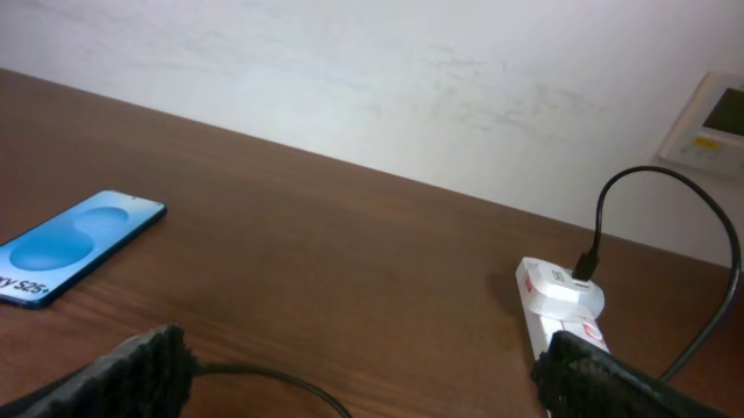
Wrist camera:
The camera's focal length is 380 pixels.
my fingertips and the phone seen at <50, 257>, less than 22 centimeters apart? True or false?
false
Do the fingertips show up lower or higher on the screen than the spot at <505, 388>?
higher
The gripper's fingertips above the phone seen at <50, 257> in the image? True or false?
false
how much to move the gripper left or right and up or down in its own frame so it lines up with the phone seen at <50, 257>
left: 26.3 centimeters, down: 9.3 centimeters
